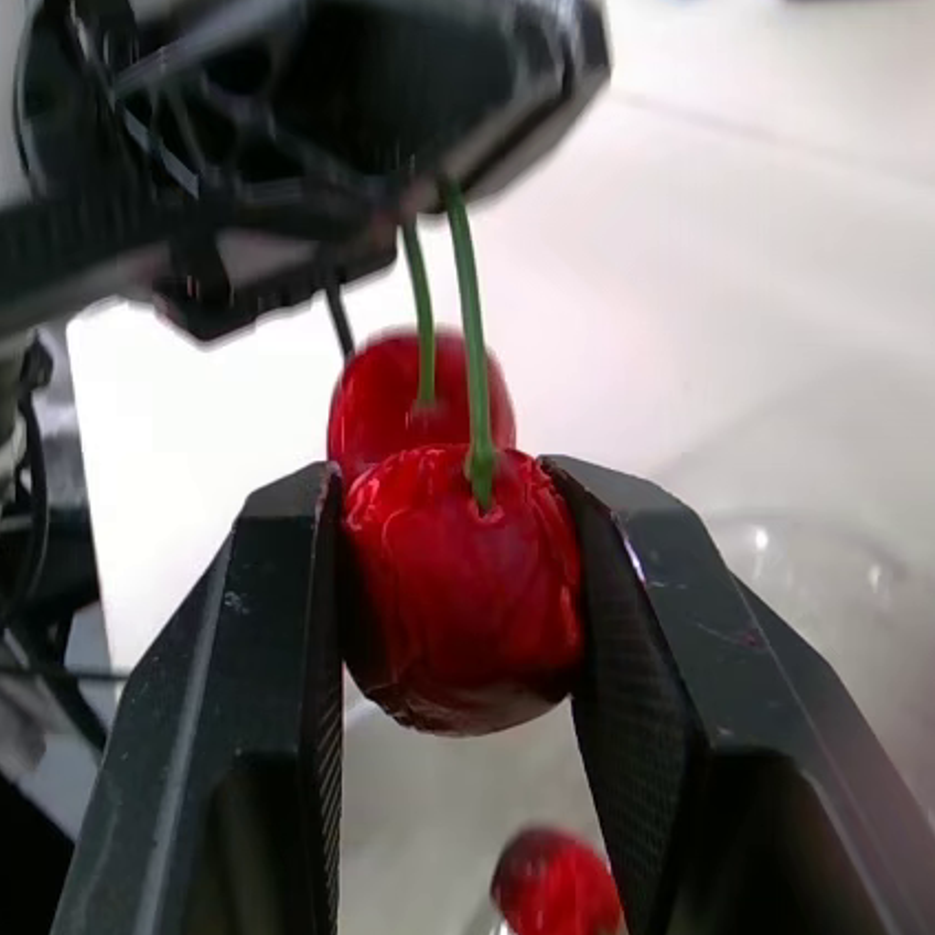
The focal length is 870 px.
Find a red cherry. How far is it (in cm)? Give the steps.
Position in the image: (464, 636)
Endpoints: (463, 446), (463, 735)
Size in the image = 735 - 446 = 289 px
Physical size: about 2.7 cm
Depth = focal length * physical size / size in the image = 870 * 2.7 / 289 = 8.1 cm
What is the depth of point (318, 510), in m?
0.077
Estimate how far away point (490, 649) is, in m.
0.075
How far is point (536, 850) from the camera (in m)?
0.220
